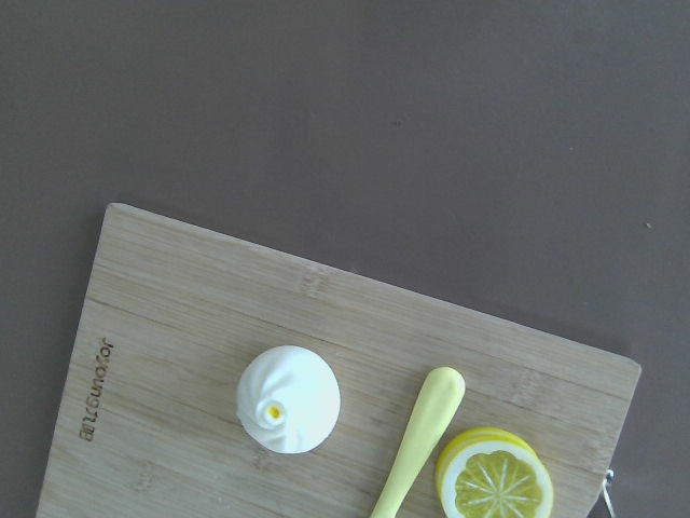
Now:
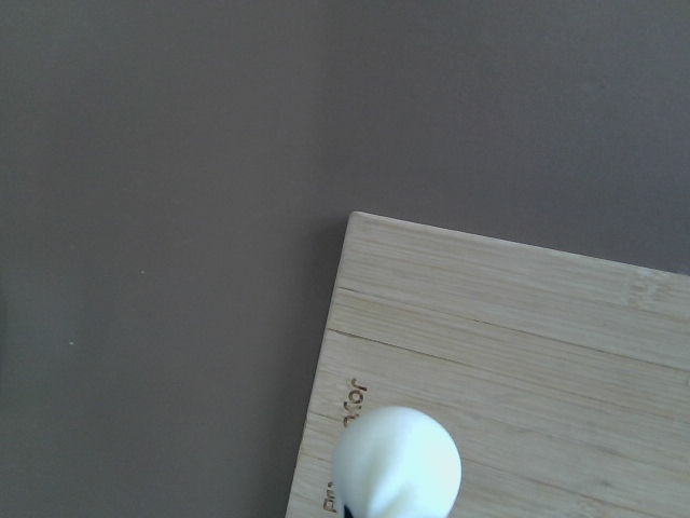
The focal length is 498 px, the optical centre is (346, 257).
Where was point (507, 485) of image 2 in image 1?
[209, 423]
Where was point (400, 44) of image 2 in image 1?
[160, 62]
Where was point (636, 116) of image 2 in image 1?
[331, 141]
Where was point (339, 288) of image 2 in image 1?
[95, 265]
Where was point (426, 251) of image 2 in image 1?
[161, 240]
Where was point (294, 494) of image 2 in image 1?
[58, 426]
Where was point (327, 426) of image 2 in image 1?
[83, 374]
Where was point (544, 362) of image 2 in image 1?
[240, 332]
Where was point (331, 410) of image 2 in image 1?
[87, 361]
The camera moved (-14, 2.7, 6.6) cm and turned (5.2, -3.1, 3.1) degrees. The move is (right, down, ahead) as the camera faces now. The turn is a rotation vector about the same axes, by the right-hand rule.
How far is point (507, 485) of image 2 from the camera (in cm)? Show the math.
In image 1: (209, 423)
Lens distortion: small
Corrected for the turn = (209, 423) rotated by (-5.2, 3.1, -3.1) degrees = (244, 479)
Parallax in x = 244 - 507 = -263 px
Pixels from centre = 244 - 346 = -102 px
Depth = (focal length · move right - pixels from centre · move ahead) / parallax = (498 · (-14) - (-102) · 6.6) / (-263) = (-6972 - (-673.2)) / (-263) = -6298.8 / (-263) = 23.9 cm
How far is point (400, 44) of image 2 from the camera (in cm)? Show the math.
In image 1: (160, 62)
Lens distortion: small
Corrected for the turn = (160, 62) rotated by (-5.2, 3.1, -3.1) degrees = (187, 125)
Parallax in x = 187 - 400 = -213 px
Pixels from centre = 187 - 346 = -159 px
Depth = (focal length · move right - pixels from centre · move ahead) / parallax = (498 · (-14) - (-159) · 6.6) / (-213) = (-6972 - (-1049.4)) / (-213) = -5922.6 / (-213) = 27.8 cm
